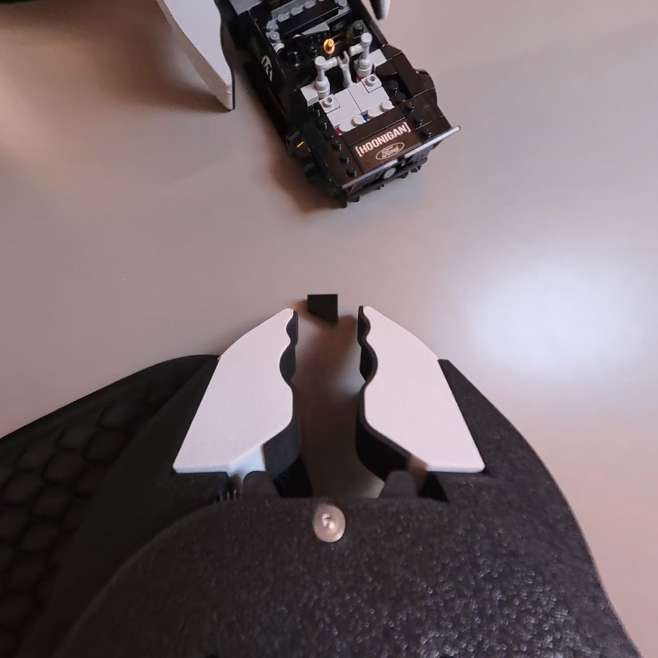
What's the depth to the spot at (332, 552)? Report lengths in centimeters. 4.6
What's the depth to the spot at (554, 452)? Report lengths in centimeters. 13.9
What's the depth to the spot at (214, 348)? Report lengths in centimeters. 15.5
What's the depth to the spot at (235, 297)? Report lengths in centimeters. 15.8
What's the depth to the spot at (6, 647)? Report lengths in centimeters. 12.2
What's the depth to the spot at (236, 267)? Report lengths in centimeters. 16.0
